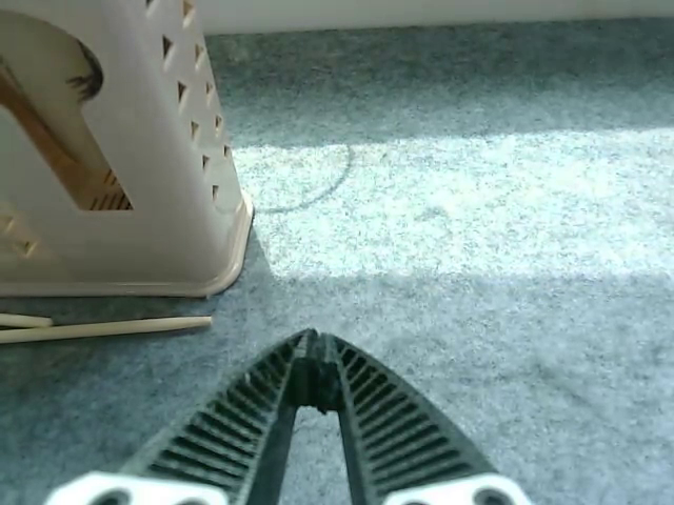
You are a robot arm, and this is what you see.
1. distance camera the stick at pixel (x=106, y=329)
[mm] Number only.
210
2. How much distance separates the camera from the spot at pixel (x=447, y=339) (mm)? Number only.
209
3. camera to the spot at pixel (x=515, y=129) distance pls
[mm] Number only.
303
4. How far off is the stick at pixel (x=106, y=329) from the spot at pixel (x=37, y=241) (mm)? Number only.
47
